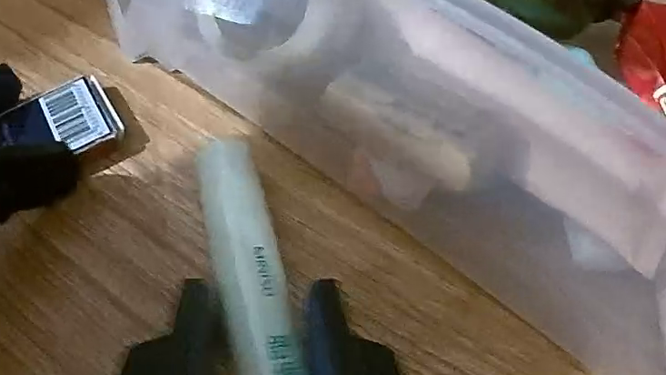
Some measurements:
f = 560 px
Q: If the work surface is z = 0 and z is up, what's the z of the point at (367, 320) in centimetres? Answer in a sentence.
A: It's 0.0 centimeters up.
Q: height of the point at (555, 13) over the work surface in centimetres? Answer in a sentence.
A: Its height is 3.0 centimeters.
